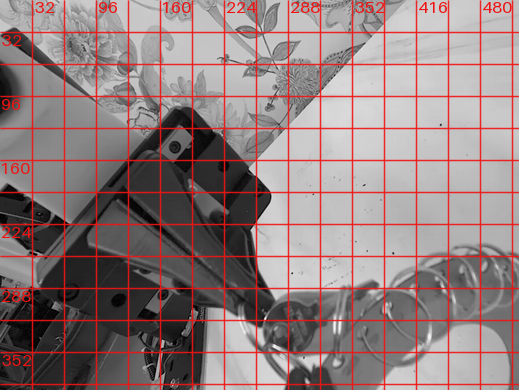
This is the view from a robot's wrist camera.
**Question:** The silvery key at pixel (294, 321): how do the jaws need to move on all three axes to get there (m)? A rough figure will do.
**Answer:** left by 0.00 metres, up by 0.01 metres, forward by 0.02 metres

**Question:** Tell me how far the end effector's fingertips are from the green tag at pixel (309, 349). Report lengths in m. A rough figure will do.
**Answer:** 0.02 metres

